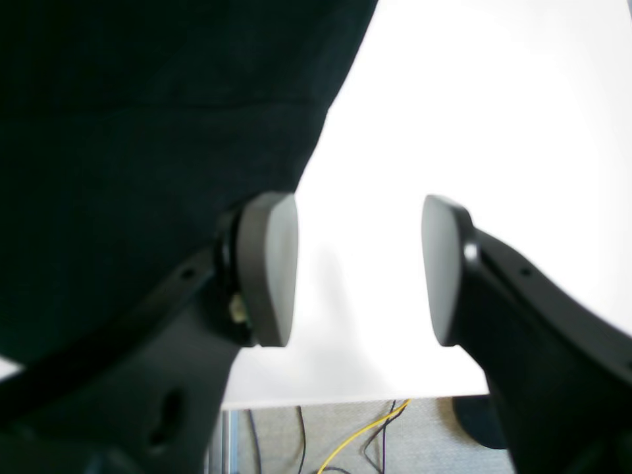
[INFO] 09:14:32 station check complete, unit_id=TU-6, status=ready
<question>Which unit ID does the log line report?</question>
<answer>The log line reports unit ID TU-6.</answer>
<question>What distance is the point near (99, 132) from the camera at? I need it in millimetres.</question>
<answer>I'd estimate 217 mm.</answer>
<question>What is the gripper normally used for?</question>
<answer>Grasping and holding objects.</answer>
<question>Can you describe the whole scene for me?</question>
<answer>Two dark gripper fingers with grey pads reach in from the lower corners over a plain white surface. A piece of very dark fabric lies across the left side. Past the white surface's edge at the bottom, some cables, including a yellow one, and a round dark object are visible.</answer>
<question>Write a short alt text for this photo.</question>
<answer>A robot gripper's two open fingers above a white surface partly covered by dark fabric.</answer>
